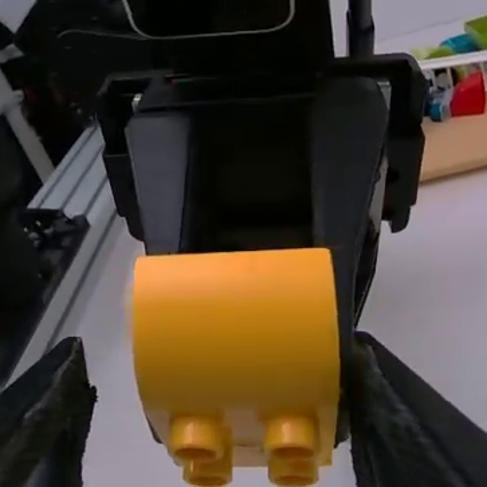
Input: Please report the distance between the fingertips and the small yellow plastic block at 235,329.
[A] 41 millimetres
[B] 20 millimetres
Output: B
